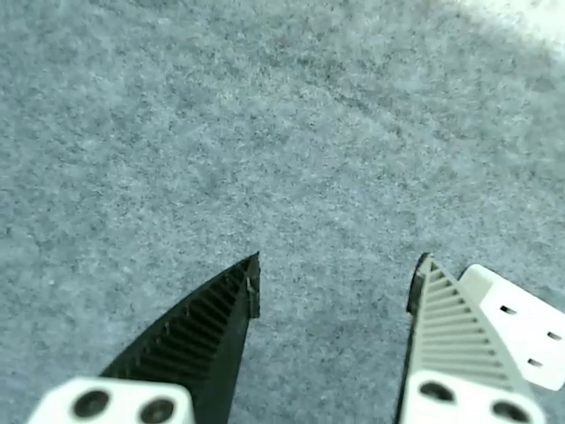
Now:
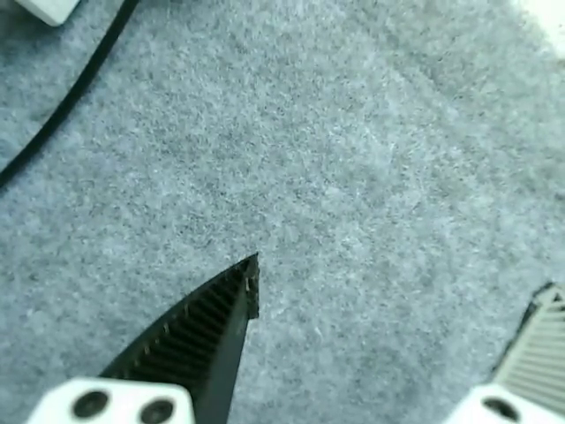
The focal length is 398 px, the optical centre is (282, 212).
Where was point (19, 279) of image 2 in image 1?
out of view
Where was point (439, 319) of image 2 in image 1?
[236, 220]
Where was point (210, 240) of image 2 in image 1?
[7, 228]
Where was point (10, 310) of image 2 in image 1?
out of view
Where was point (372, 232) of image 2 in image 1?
[142, 166]
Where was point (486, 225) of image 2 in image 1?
[241, 119]
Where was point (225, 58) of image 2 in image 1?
out of view
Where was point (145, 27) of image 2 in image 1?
out of view
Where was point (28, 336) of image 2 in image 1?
out of view
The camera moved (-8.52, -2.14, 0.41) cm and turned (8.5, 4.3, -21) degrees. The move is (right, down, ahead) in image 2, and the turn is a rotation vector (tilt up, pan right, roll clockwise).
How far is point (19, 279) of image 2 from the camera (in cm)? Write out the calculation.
In image 1: out of view, so can't triangulate
Estimated depth ≈ 13.2 cm
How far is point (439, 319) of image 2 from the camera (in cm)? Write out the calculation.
In image 1: (236, 220)
Lens distortion: small
With the camera's turn undone = (236, 220) rotated by (-8.5, -4.3, 21) degrees = (195, 256)
Parallax in x = 195 - 439 = -244 px
Pixels from centre = 195 - 282 = -87 px
Depth = (focal length * move right - pixels from centre * move ahead) / parallax = (398 * (-8.52) - (-87) * 0.41) / (-244) = (-3390.96 - (-35.67)) / (-244) = -3355.29 / (-244) = 13.8 cm
